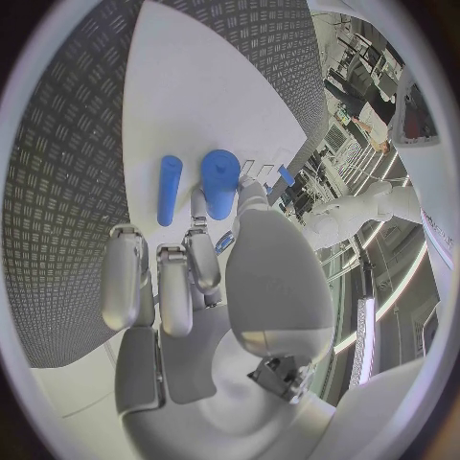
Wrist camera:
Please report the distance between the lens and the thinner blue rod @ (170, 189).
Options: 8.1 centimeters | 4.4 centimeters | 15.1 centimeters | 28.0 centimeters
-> 8.1 centimeters
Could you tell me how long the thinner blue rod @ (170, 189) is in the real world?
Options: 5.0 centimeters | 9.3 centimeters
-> 5.0 centimeters
